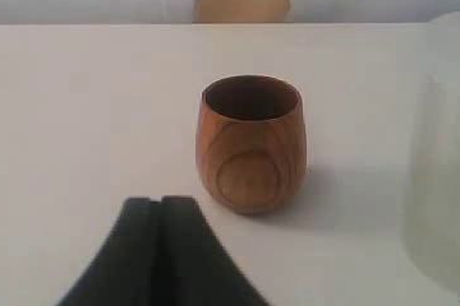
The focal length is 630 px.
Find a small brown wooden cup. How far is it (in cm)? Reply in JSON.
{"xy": [251, 137], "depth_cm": 39.6}
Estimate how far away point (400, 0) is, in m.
0.752
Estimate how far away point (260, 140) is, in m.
0.396
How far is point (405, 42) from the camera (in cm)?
69.3
